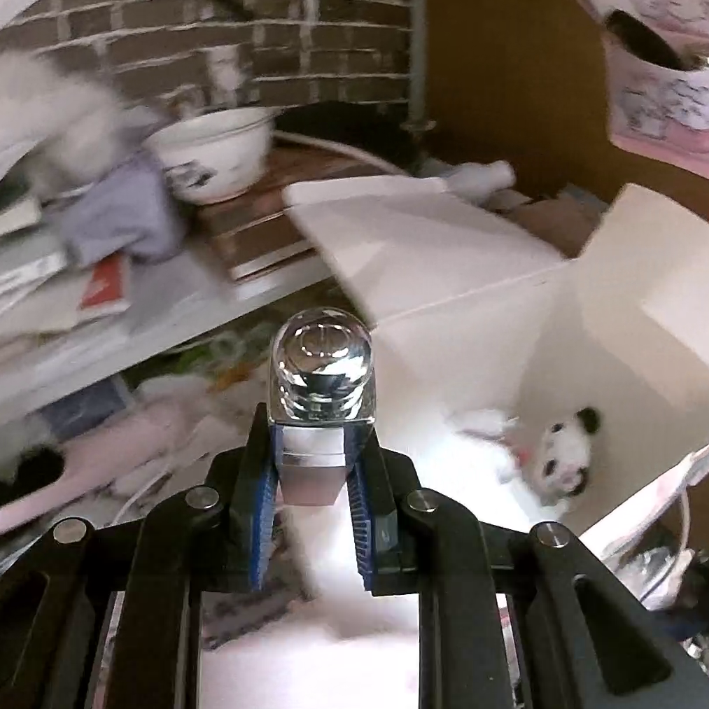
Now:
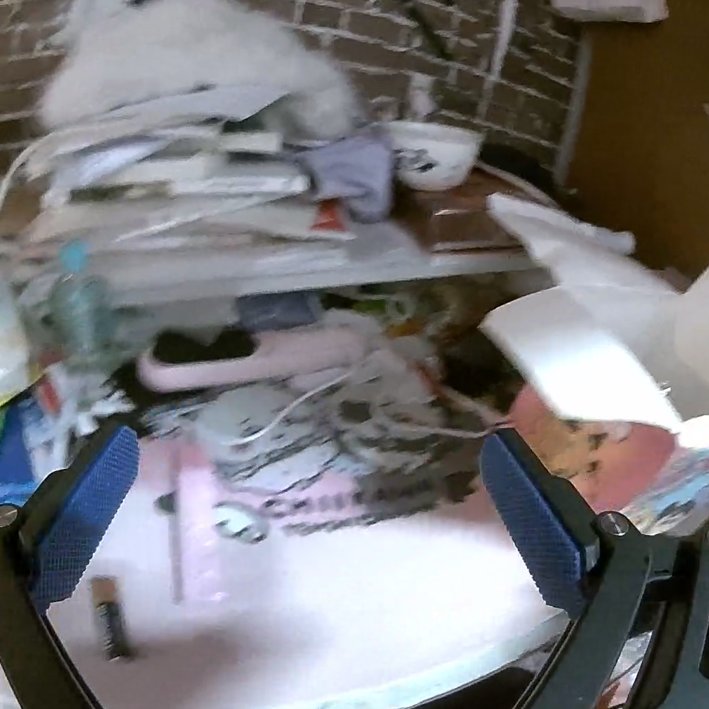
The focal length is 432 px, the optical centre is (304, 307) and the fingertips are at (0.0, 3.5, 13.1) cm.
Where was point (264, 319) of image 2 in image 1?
[73, 421]
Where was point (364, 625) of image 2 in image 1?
out of view
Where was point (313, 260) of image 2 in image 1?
[89, 350]
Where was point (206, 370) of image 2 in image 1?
[27, 504]
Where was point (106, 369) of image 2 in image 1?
out of view
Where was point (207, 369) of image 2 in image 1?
[27, 504]
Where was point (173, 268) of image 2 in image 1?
out of view
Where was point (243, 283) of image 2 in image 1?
[28, 399]
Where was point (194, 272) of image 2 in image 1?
out of view
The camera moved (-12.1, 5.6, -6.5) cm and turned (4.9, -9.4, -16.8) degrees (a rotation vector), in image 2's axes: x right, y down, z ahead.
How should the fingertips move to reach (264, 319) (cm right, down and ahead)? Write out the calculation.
In image 1: (73, 421)
Lens distortion: too large to triangulate
Depth by eye: about 38.8 cm
Right of the camera = (x - centre x) * depth / focal length = (264 - 304) * 38.8 / 432 = -3.6 cm
Down from the camera = (y - centre y) * depth / focal length = (319 - 307) * 38.8 / 432 = 1.1 cm
Offset = (right, down, depth) - fingertips = (-3.6, 1.1, 38.8) - (0.0, 3.5, 13.1) = (-3.6, -2.4, 25.7) cm
Between the fingers? no
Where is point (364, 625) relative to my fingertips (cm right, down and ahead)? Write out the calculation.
In image 1: out of view, so can't triangulate
Depth by eye: about 18.6 cm
Right of the camera: about 3.3 cm
Down from the camera: about 17.3 cm
Offset = (right, down, depth) - fingertips = (3.3, 17.3, 18.6) - (0.0, 3.5, 13.1) = (3.3, 13.8, 5.5) cm
Between the fingers? no
